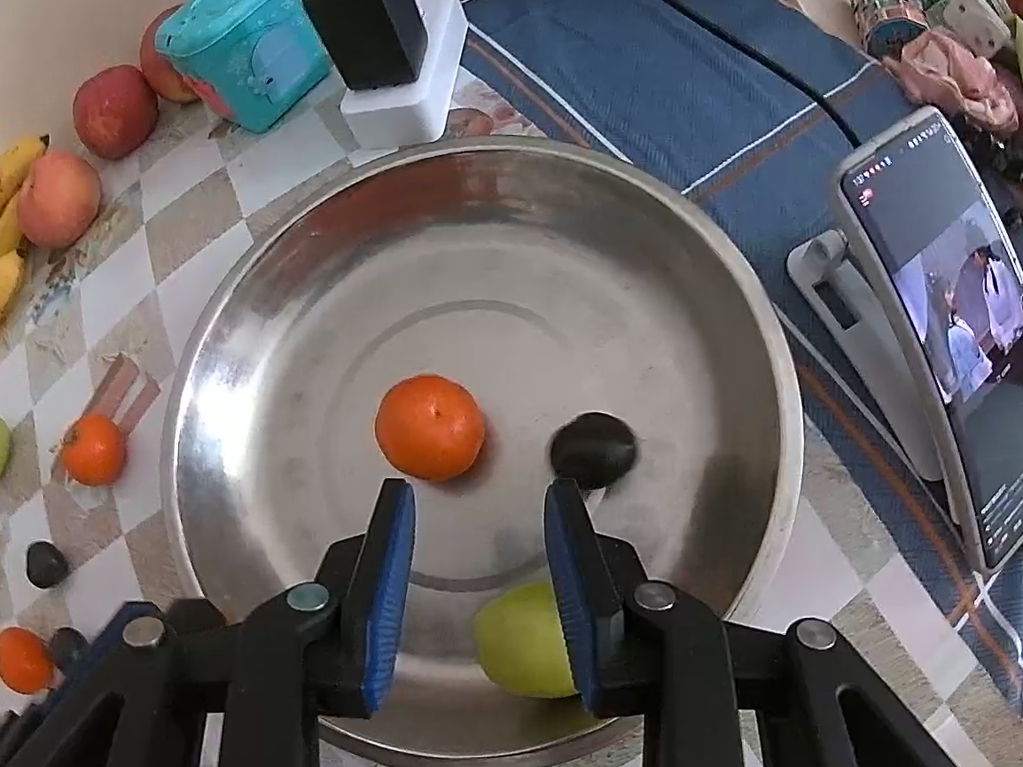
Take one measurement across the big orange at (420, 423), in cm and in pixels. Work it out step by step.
Physical size ≈ 3.7 cm
Edge pixels: (378, 409), (482, 444)
Apparent size = sqrt((482 - 378)^2 + (444 - 409)^2) = 110 px
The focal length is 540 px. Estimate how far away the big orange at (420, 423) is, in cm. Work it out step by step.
Distance = focal length * physical size / apparent size = 540 * 3.7 / 110 = 18.2 cm
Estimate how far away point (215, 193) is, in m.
0.292
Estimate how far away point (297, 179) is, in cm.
28.0
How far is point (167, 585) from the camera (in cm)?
20.7
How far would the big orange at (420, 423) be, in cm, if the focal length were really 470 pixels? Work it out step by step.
Distance = focal length * physical size / apparent size = 470 * 3.7 / 110 = 15.8 cm
